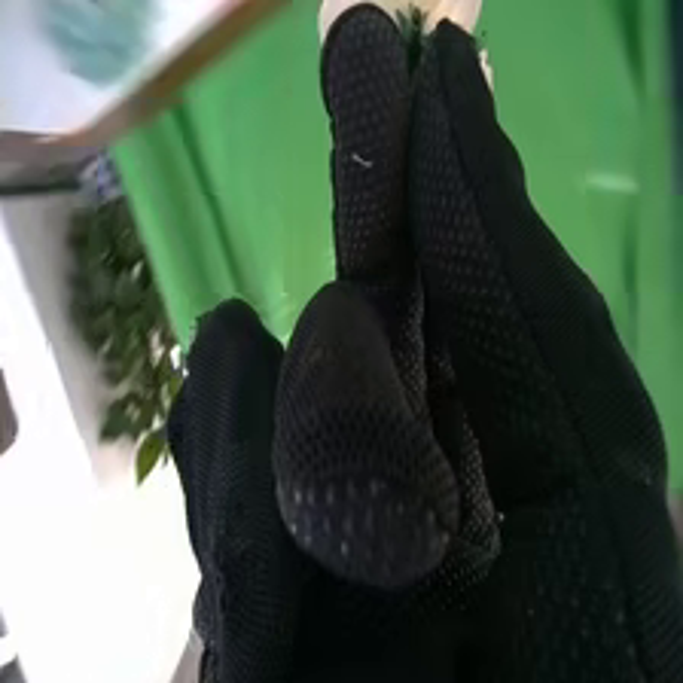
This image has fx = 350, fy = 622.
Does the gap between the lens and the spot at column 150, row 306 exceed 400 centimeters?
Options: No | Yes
No

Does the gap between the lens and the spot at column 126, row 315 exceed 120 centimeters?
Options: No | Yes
Yes

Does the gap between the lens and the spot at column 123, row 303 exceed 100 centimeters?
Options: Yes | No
Yes

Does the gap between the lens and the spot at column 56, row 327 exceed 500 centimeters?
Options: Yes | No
No

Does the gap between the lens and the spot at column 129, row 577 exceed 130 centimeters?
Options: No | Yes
Yes

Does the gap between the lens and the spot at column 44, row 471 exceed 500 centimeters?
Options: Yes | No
No

